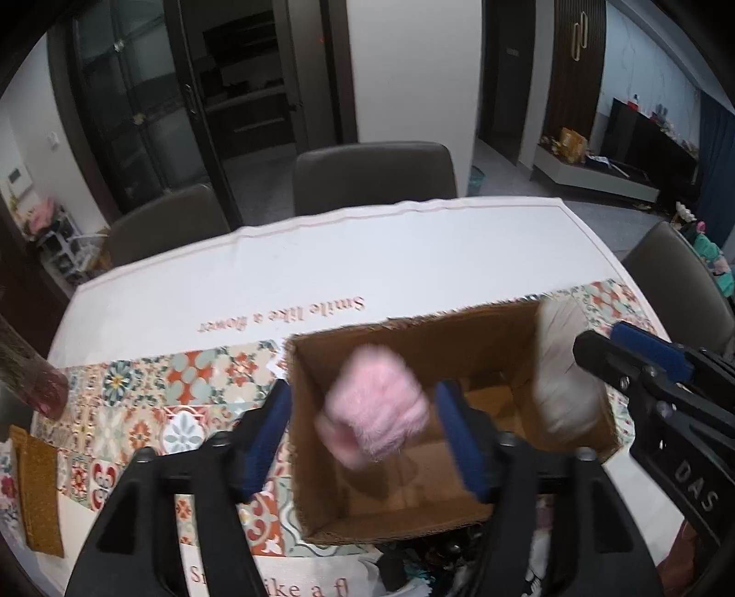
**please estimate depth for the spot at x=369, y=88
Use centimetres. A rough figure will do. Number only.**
96

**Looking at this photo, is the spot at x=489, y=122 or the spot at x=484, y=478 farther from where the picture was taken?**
spot at x=489, y=122

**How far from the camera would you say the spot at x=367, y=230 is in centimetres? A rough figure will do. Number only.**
53

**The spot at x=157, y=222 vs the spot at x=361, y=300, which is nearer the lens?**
spot at x=361, y=300

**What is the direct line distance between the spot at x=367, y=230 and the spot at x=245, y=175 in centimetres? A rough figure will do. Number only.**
254

